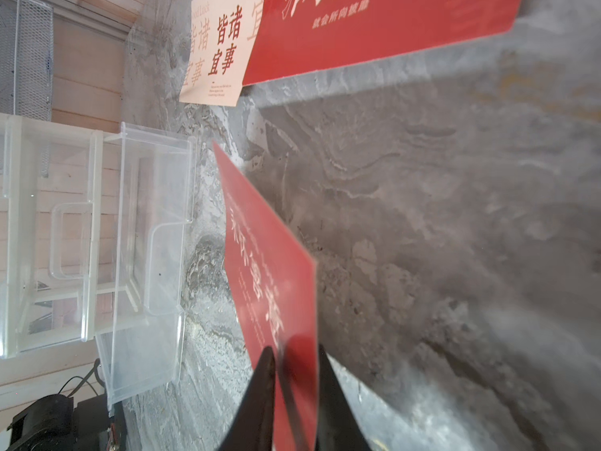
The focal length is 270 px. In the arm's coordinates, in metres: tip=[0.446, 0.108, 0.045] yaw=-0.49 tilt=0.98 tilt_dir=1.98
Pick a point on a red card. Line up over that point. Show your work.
Red card: at (338, 18)
Spot straight below the gripper: (349, 339)
Error right in the picture ≈ 0.002 m
Error up in the picture ≈ 0.130 m
Picture right, in the arm's axes = (cos(yaw), sin(yaw)) = (cos(-0.49), sin(-0.49)) = (0.882, -0.471)
Picture up, in the arm's axes = (-sin(yaw), cos(yaw)) = (0.471, 0.882)
Move = error right · picture right + error up · picture up = 0.002 · (0.882, -0.471) + 0.130 · (0.471, 0.882) = (0.063, 0.114) m
New position = tip + move = (0.446, 0.108) + (0.063, 0.114) = (0.509, 0.222) m
Distance to move = √(0.063² + 0.114²) = 0.130 m
Lined up already (within 0.02 m)? 0.130 ≥ 0.02, so no
